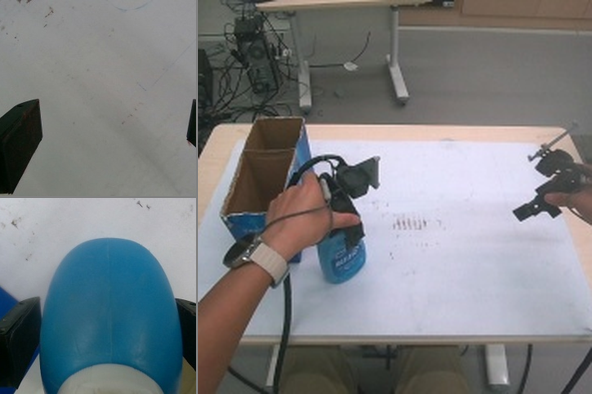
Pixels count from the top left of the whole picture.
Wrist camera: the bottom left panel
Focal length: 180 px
Which is the closer of the two, point 194,336 or point 45,281? point 194,336
In this picture, how far from the camera is point 16,228 in centimeters? about 19.5 cm
Can you tell how far point 135,232 is from the camera in centimeters? about 19.5 cm
Based on this photo, what's the distance between point 194,336 and point 45,281 in centimeters? about 16.9 cm
Can you measure point 16,228 to point 155,215 in centimeters? about 15.3 cm
Give me the depth of point 194,246. [centimeters] about 19.8 cm
Depth of point 155,215 from the viewer in centimeters? about 19.0 cm
Camera-to-point 25,295 range in centimeters? about 21.5 cm
